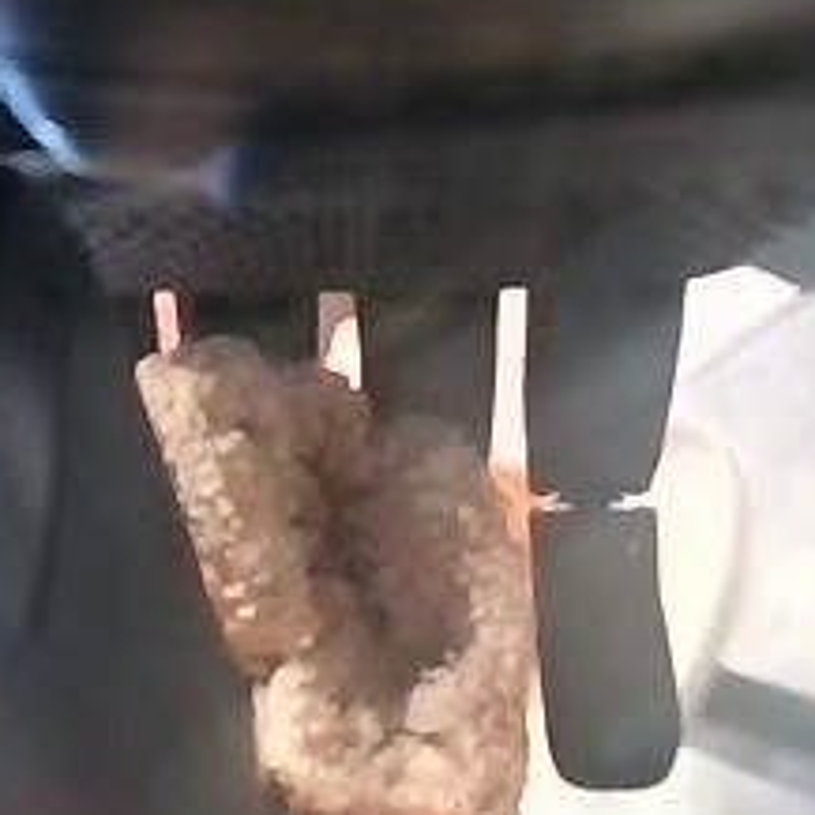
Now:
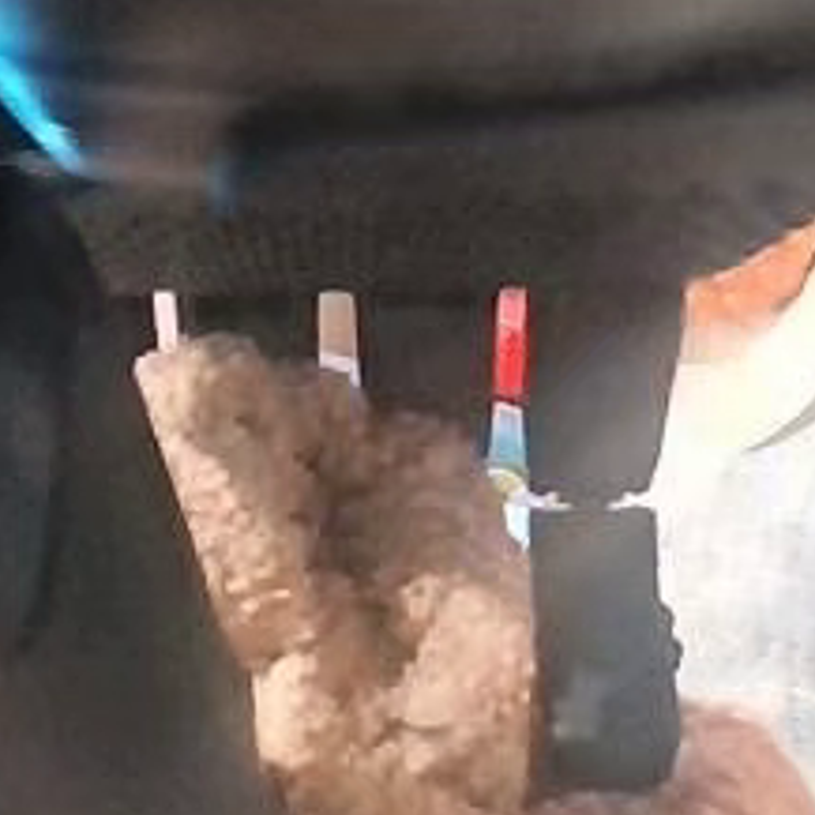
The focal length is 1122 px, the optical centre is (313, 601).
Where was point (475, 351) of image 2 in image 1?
on the gripper
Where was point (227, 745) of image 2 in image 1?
on the gripper
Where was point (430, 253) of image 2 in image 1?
on the gripper
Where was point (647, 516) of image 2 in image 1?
on the gripper
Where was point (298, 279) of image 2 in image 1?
on the gripper
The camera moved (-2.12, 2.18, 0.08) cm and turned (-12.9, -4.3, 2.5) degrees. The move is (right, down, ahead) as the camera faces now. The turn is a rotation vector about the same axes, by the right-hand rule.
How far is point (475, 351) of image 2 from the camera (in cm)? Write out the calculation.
Match in image 1: it moves with the camera, so can't triangulate
Depth by eye ~ 11.3 cm
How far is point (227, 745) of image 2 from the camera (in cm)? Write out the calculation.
Match in image 1: it moves with the camera, so can't triangulate
Depth by eye ~ 7.8 cm
